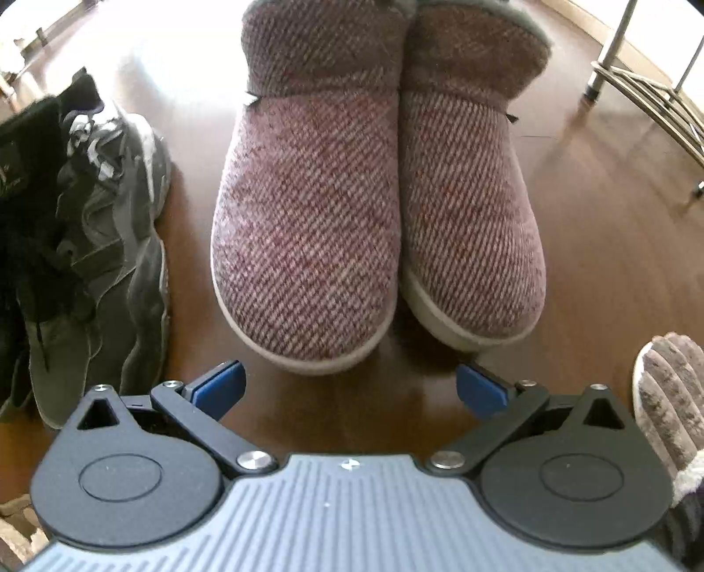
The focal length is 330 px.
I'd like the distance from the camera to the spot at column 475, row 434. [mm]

roughly 68 millimetres

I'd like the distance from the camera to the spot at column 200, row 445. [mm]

roughly 66 millimetres

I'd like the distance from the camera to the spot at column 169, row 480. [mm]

roughly 47 millimetres

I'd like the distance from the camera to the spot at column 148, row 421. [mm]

roughly 81 millimetres

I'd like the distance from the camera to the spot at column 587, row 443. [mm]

roughly 53 millimetres

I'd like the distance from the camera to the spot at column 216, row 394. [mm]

roughly 110 millimetres

